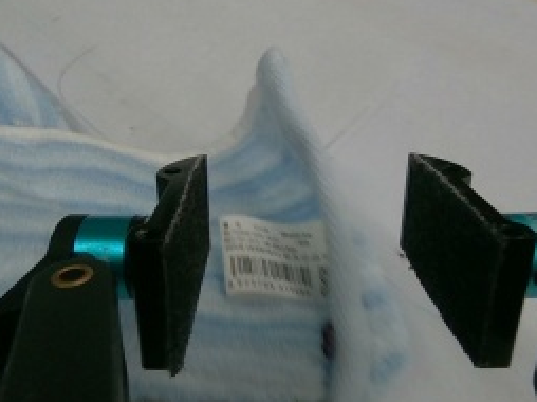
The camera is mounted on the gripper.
Tell me the distance from the camera to the white tag. A rough figure will do. 16 cm
Ignore everything else; how wide is the white tag? A rough figure will do. 4 cm
